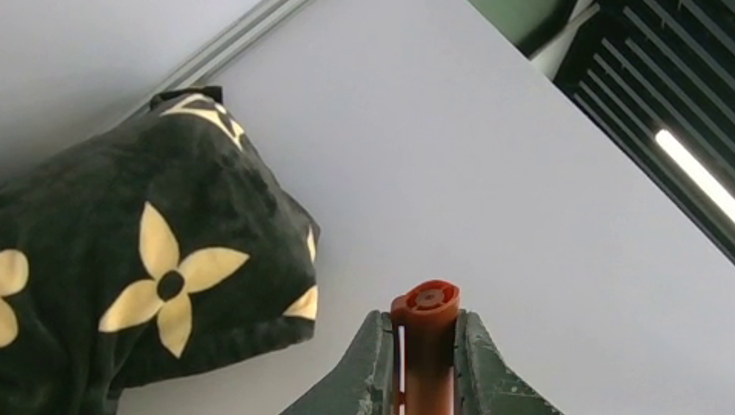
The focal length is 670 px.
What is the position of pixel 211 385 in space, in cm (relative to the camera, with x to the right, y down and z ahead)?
(-20.6, 23.7, 89.4)

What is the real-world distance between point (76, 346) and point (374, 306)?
0.366 meters

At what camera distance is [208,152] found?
79.9 centimetres

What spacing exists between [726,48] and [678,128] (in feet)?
2.150

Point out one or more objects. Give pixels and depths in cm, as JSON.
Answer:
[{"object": "small orange-red cap", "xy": [431, 369], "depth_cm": 14.4}]

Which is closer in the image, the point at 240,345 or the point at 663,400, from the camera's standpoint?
the point at 240,345

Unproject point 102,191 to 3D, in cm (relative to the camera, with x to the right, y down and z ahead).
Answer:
(-28.8, -1.7, 75.2)

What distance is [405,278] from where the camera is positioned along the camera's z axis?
2.963 feet

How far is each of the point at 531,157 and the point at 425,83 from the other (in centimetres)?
18.8

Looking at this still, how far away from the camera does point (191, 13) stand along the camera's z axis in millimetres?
909

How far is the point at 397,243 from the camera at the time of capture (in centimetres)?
91.6

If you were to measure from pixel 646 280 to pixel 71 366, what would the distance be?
709 millimetres

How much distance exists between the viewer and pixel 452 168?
0.936m

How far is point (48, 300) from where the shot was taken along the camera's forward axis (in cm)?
70.1

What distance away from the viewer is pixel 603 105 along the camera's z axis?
3311mm

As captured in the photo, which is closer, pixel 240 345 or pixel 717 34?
pixel 240 345

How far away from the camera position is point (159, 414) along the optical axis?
2.918ft

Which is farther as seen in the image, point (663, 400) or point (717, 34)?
point (717, 34)
